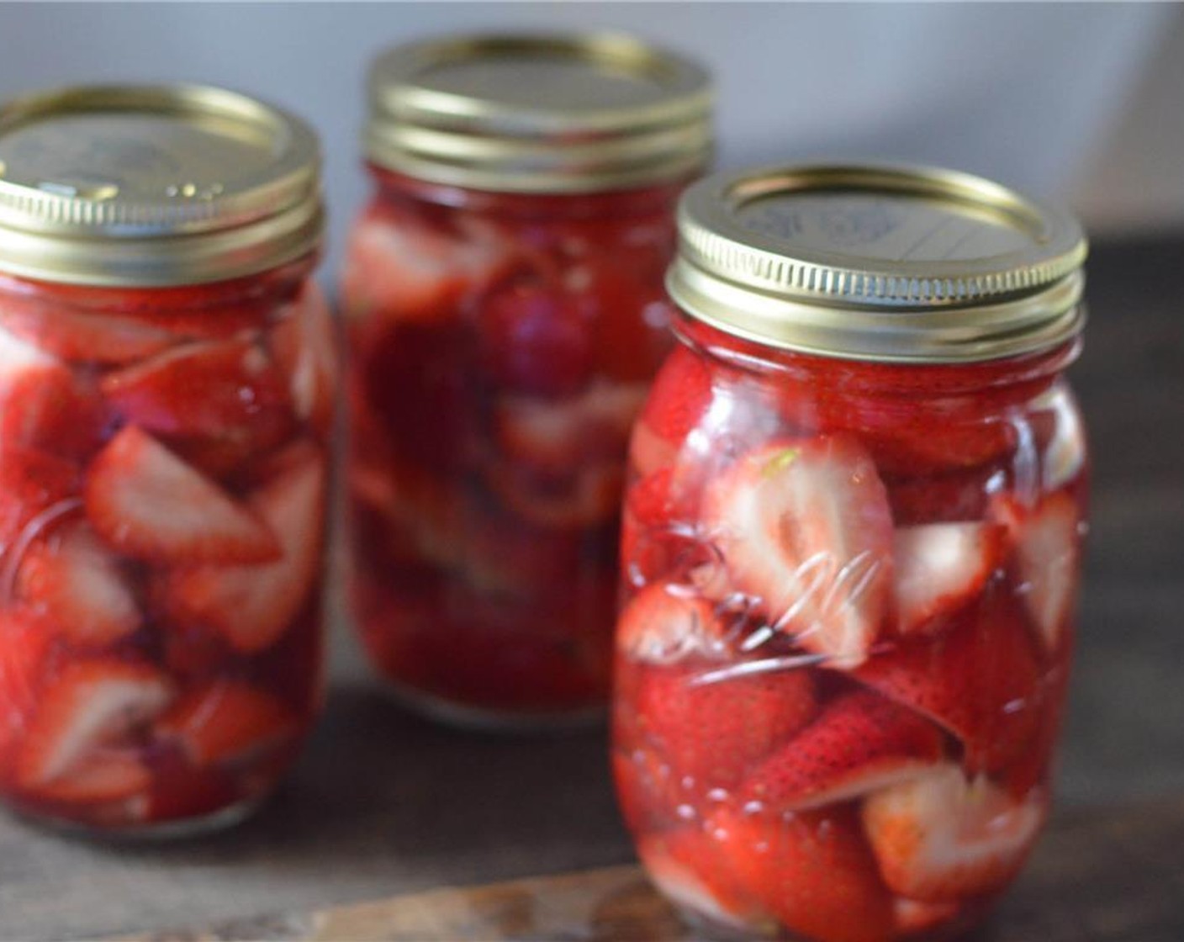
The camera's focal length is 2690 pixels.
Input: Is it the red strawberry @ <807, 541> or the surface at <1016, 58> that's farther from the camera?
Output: The surface at <1016, 58>.
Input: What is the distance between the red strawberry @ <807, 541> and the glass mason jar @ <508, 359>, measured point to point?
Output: About 10.3 centimeters.
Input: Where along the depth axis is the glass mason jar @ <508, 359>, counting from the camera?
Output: About 53.5 centimeters.
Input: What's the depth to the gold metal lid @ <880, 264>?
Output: About 44.7 centimeters.
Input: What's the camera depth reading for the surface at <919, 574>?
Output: About 45.3 centimeters.
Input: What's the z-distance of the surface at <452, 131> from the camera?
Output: About 52.9 centimeters.
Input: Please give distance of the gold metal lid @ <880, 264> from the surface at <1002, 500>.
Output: About 4.7 centimeters.
